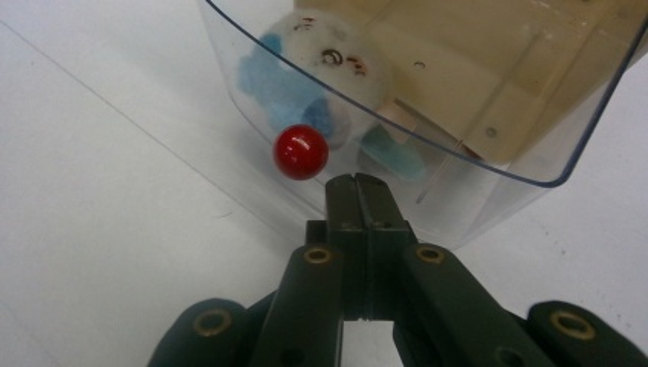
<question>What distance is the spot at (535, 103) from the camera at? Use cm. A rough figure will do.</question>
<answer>It's 16cm away.</answer>
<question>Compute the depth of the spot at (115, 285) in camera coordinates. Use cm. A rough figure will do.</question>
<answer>About 14cm.</answer>
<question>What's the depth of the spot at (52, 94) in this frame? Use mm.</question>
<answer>184mm, roughly.</answer>
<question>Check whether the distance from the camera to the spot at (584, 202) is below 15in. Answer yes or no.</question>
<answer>yes</answer>
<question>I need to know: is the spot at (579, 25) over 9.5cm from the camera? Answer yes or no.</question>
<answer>yes</answer>
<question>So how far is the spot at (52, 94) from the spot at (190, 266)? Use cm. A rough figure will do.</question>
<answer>13cm or so.</answer>
